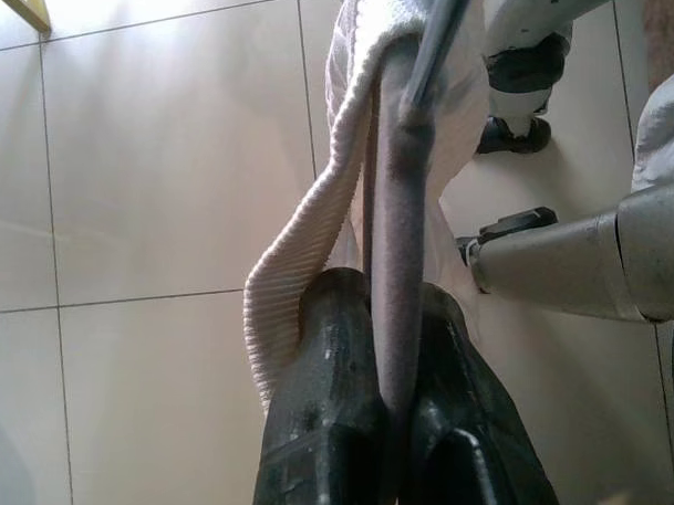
From where the picture was taken, the surface at x=199, y=274 is about 85.8 cm away.
The vector from the surface at x=51, y=62 to the surface at x=199, y=274 has a length of 54.8 cm.
Between the surface at x=520, y=230 and the surface at x=363, y=102, the distance is 41.2 cm.
The surface at x=315, y=192 has a depth from the camera of 7.8 cm.
The extra depth of the surface at x=520, y=230 over the surface at x=363, y=102 is 37.3 cm.
